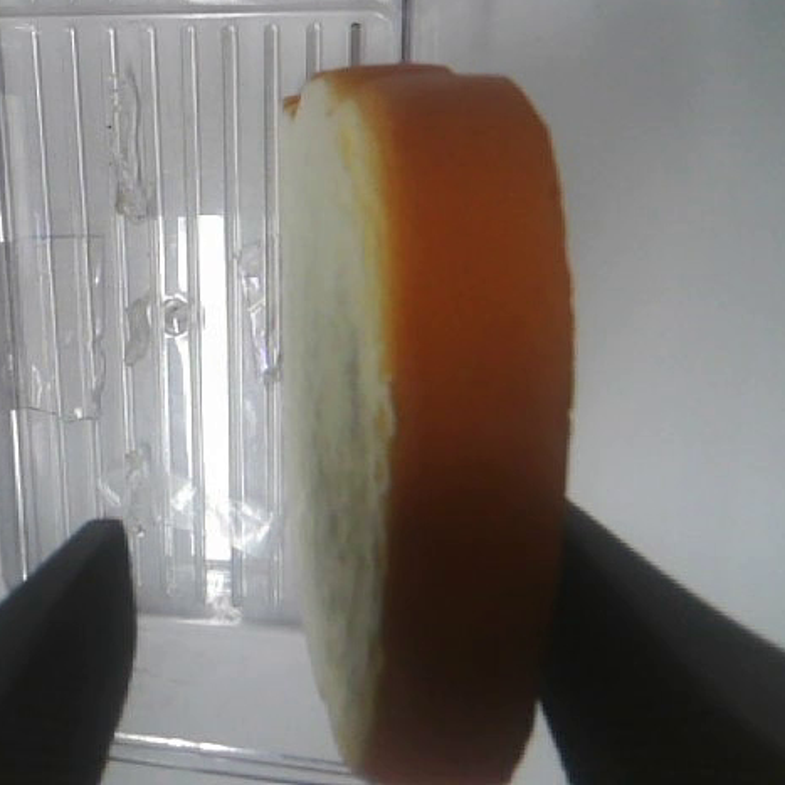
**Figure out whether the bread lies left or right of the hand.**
The bread? right.

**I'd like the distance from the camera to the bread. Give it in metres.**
About 0.089 metres from the camera.

